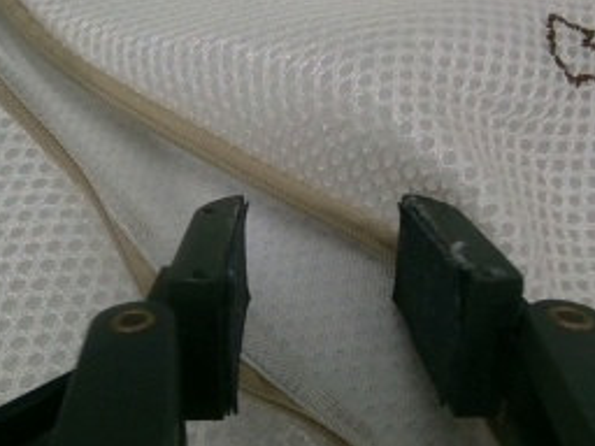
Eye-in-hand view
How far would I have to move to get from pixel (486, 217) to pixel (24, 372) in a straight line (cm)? 8.9 cm
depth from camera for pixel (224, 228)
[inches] 3.4 in
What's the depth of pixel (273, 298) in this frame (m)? 0.099 m
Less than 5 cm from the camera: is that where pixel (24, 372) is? no
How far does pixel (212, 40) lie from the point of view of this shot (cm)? 12.7 cm
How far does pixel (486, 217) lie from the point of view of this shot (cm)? 9.1 cm
